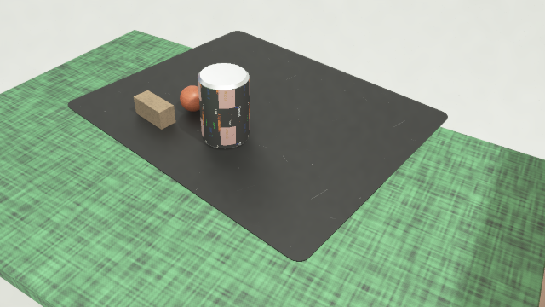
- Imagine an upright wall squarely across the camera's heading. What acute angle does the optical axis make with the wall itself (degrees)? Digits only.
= 51
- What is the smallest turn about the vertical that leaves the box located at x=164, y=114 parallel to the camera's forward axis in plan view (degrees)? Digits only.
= 50
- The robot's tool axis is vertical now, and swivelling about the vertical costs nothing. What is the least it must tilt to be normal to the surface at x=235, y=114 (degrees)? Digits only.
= 90
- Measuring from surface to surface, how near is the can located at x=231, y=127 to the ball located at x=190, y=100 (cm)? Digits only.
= 3.7
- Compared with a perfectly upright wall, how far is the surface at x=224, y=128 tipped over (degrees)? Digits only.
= 0
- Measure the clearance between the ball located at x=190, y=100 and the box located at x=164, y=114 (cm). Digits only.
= 2.5
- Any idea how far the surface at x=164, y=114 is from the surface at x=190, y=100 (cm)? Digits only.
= 5.0
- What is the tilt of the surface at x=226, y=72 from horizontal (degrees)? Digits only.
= 0
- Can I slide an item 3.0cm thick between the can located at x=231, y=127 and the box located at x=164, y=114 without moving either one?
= yep
